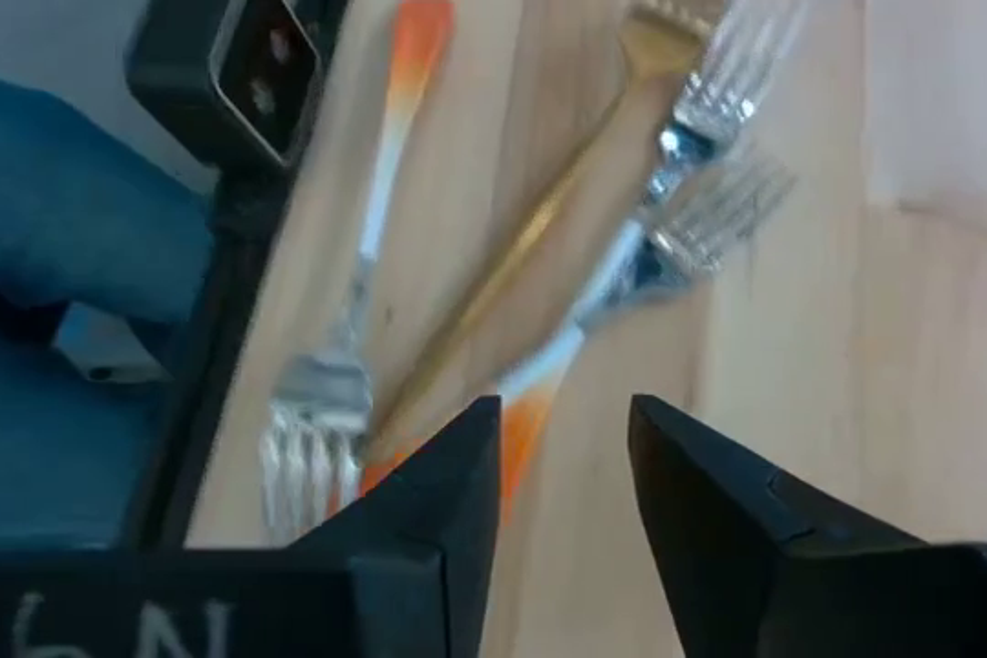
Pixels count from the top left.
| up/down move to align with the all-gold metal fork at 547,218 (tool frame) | 2.1 centimetres up |
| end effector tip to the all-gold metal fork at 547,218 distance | 9.6 centimetres |
